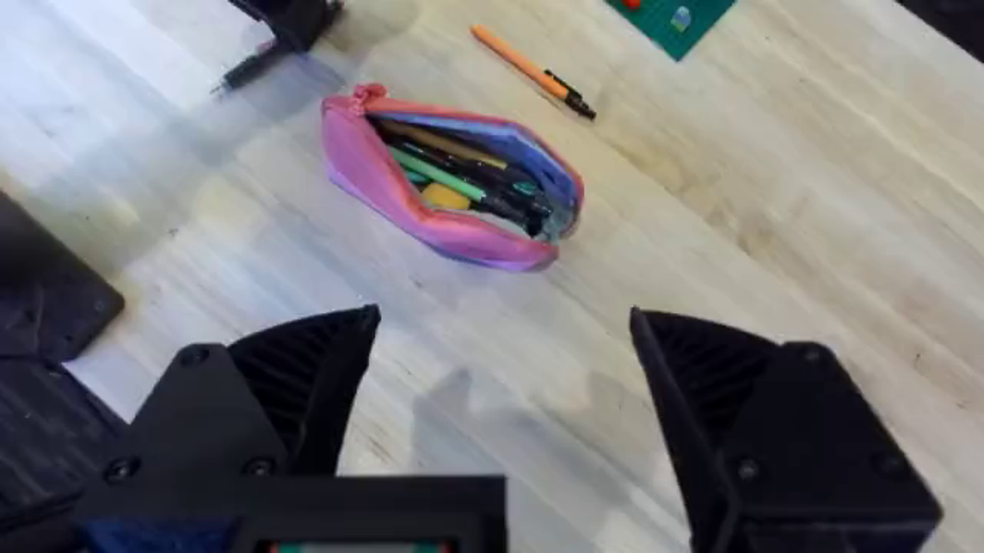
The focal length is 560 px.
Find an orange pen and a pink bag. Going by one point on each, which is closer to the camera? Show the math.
Orange pen: at (545, 77), depth ≈ 52.4 cm
Pink bag: at (469, 235), depth ≈ 42.2 cm
Depths: 42.2 < 52.4
Closer: pink bag
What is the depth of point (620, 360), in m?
0.491
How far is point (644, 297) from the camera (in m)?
0.501
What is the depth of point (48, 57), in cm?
50.8
